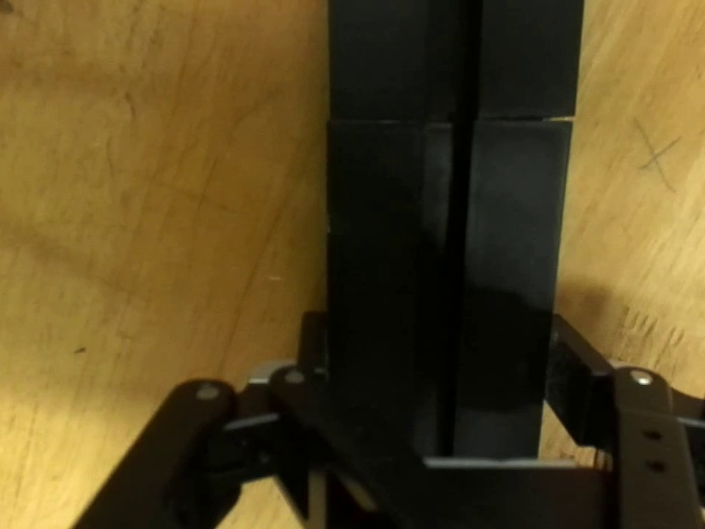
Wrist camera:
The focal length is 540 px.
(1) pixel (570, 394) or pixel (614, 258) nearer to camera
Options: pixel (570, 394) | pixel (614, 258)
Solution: pixel (570, 394)
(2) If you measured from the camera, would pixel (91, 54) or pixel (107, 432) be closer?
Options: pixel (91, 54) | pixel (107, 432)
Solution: pixel (91, 54)
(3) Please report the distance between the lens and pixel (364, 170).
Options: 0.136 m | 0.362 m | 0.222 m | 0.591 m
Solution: 0.136 m
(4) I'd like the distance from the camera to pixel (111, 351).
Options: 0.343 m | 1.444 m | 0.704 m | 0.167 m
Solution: 0.167 m
